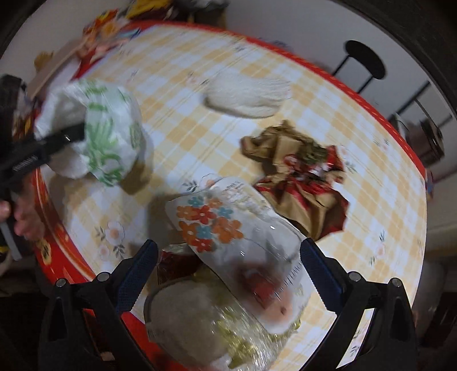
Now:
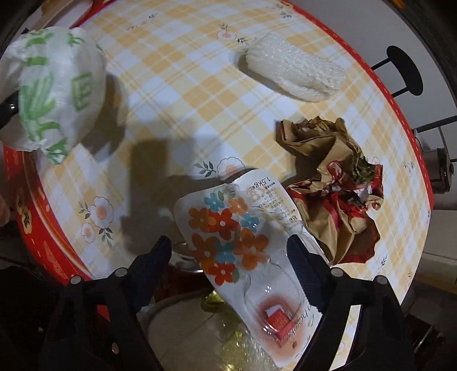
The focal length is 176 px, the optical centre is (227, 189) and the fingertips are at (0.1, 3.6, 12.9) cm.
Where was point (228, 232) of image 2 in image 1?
[206, 219]
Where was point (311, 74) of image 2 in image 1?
[257, 95]
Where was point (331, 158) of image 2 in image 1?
[283, 152]
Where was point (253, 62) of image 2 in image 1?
[212, 99]
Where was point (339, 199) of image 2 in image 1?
[299, 183]
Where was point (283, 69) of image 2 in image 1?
[236, 98]
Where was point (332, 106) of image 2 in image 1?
[288, 115]
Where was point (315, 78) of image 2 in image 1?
[261, 96]
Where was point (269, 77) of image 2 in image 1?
[228, 107]
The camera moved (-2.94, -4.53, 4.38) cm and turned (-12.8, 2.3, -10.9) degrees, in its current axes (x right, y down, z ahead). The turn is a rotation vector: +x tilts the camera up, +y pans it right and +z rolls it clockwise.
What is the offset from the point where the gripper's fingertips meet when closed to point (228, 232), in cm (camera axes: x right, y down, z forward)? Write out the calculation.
Same point in image 1: (206, 219)
Lens distortion: small
Corrected for the turn = (206, 219) rotated by (12.8, -2.3, 10.9) degrees = (198, 175)
Parallax in y = 175 − 232 = -57 px
Pixels from centre = 175 − 189 = -14 px
Depth = (focal length × move down − pixels from centre × move ahead) / parallax = (176 × (-4.53) − (-14) × 4.38) / (-57) = (-797.28 − (-61.32)) / (-57) = -735.96 / (-57) = 12.9 cm
Right of the camera = (x − centre x) × depth / focal length = (228 − 227) × 12.9 / 176 = 0.1 cm
Down from the camera = (y − centre y) × depth / focal length = (232 − 189) × 12.9 / 176 = 3.2 cm
Offset = (right, down, depth) − fingertips = (0.1, 3.2, 12.9) − (0.1, 3.6, 12.9) = (0.0, -0.4, 0.0) cm
If I closed now, would that point be between the fingertips? yes
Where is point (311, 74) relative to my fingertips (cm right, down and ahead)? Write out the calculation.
Same point in image 1: (257, 95)
Lens distortion: too large to triangulate
Estimated depth ≈ 15.1 cm
Right of the camera ≈ 9.5 cm
Down from the camera ≈ -13.0 cm
Offset = (right, down, depth) − fingertips = (9.5, -13.0, 15.1) − (0.1, 3.6, 12.9) = (9.4, -16.6, 2.2) cm
If I closed now, would that point be between the fingertips? no
